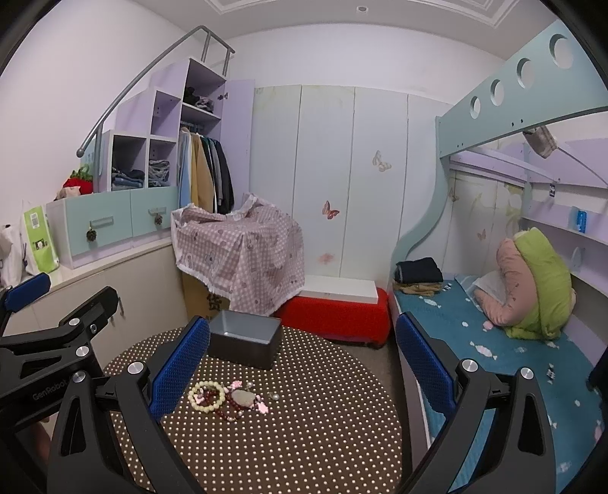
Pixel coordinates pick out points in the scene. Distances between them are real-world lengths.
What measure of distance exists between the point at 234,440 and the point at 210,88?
218.4 cm

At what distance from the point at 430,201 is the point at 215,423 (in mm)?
1755

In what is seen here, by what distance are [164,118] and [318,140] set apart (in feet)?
3.613

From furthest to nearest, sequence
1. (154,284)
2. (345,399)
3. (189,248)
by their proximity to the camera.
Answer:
(189,248) → (154,284) → (345,399)

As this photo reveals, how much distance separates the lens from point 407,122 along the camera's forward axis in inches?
54.81

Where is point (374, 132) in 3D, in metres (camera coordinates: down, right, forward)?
(-0.871, 0.545, 1.476)

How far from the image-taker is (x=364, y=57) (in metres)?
1.323

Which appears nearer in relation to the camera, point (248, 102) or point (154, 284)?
point (154, 284)

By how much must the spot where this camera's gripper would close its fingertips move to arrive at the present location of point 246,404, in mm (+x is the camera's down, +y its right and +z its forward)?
(207, -86, 189)

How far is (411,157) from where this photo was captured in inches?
57.32

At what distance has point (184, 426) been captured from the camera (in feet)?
0.855

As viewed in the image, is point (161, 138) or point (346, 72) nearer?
point (161, 138)

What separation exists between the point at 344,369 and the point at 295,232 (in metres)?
1.243

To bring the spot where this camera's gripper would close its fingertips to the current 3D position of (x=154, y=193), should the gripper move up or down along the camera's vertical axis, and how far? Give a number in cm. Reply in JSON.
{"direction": "up", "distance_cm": 36.6}

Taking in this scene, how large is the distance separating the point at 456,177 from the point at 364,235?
0.858m

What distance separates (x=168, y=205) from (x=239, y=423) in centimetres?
125.8

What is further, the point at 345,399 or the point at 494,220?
the point at 494,220

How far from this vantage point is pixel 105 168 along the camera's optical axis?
757 mm

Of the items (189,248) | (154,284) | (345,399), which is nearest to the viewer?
(345,399)

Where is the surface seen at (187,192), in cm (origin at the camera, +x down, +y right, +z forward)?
(-37.0, -66.8, 126.9)

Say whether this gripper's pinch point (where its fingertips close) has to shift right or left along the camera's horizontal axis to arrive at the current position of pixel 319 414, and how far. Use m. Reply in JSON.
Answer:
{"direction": "right", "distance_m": 0.031}

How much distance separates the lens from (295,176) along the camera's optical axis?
169.0 cm

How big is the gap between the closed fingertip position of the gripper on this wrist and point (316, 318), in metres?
1.465

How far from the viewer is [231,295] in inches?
42.48

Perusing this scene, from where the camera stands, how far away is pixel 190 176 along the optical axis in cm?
126.2

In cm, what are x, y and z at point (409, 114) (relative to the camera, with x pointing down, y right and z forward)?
(-102.1, 81.1, 136.8)

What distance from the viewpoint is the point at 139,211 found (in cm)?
99.7
